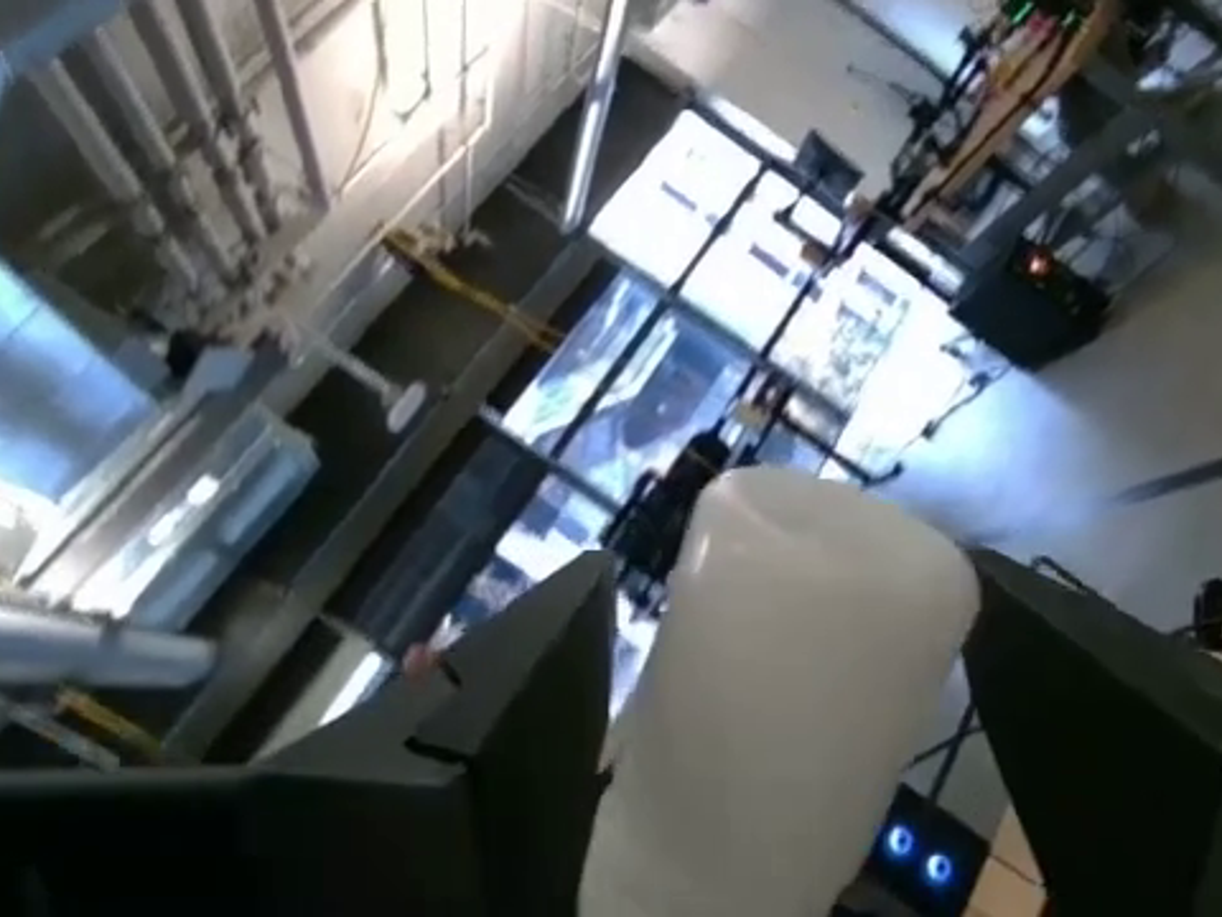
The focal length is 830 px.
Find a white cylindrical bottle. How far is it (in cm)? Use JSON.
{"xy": [823, 589], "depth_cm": 8.7}
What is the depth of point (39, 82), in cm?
206.7
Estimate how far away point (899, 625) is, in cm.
8.9
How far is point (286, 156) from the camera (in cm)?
331.7
